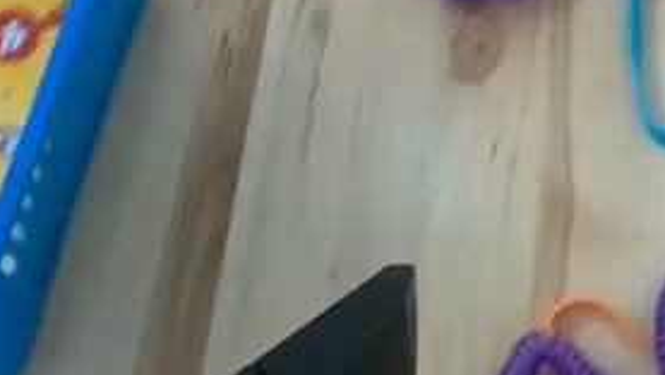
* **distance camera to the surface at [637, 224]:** 9 in
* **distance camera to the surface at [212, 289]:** 9 in
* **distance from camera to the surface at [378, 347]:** 3 in
